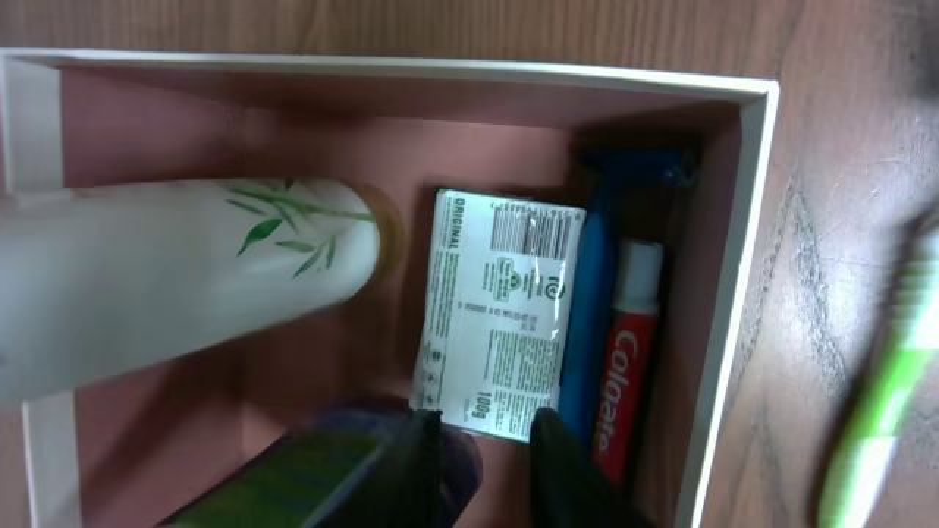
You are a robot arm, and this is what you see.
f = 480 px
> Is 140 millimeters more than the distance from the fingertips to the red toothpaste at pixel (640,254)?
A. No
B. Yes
B
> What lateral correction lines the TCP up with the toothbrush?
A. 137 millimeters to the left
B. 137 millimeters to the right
B
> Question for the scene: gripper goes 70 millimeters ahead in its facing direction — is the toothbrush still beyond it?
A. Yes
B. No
B
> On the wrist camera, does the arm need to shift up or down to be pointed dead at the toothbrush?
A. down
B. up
A
